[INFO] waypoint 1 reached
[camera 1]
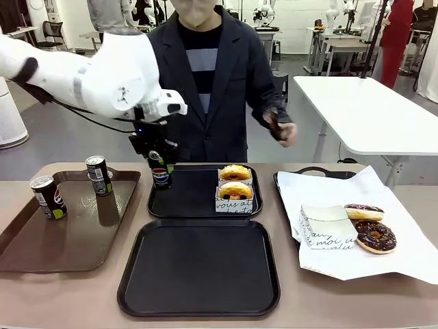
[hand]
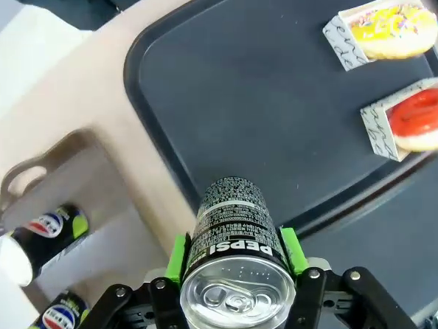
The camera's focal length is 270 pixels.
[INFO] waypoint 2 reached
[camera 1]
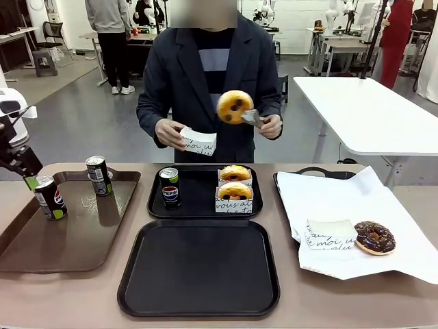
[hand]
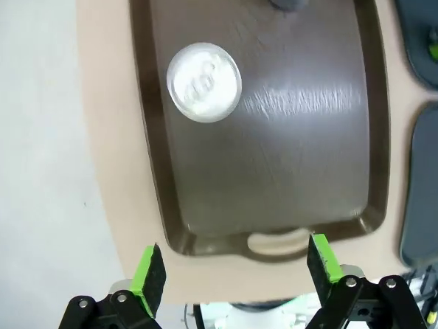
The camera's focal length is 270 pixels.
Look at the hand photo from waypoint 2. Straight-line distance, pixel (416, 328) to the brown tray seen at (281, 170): 0.27 m.
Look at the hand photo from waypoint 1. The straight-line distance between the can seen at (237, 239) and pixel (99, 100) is 0.24 m.
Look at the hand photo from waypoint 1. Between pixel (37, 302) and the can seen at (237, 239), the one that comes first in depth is the can seen at (237, 239).
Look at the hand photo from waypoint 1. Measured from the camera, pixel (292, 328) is 0.07 m away.
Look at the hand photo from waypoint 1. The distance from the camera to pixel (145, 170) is 0.29 m.
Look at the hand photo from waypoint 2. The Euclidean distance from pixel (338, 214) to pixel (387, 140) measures 0.12 m.
